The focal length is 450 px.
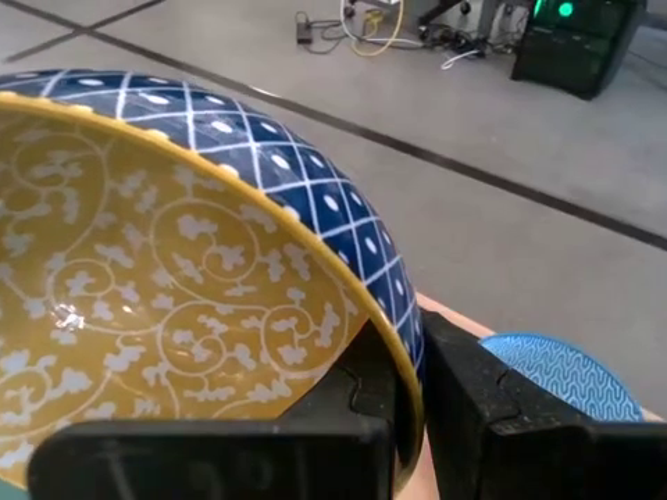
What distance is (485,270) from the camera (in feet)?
5.221

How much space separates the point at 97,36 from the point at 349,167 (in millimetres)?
1979

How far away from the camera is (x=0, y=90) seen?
7.5 centimetres

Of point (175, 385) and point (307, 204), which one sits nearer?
point (307, 204)

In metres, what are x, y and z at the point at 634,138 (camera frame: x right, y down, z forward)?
(1.521, -0.566, 2.154)

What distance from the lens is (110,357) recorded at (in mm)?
140

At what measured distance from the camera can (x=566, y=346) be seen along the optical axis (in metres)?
0.277

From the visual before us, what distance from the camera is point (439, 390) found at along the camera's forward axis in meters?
0.085

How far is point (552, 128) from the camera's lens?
7.322 feet

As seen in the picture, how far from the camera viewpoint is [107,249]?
0.136 metres

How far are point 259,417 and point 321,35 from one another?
10.490 feet

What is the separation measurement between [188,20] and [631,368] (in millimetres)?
3327

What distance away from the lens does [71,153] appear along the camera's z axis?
0.117 meters

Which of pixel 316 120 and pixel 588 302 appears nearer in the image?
pixel 588 302

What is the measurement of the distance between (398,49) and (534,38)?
83.3cm

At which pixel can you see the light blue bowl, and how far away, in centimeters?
(570, 375), 26.7 centimeters

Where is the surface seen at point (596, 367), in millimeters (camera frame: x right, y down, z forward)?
(165, 73, 268)

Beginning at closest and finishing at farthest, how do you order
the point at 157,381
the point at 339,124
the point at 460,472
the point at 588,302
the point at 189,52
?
the point at 460,472 < the point at 157,381 < the point at 588,302 < the point at 339,124 < the point at 189,52
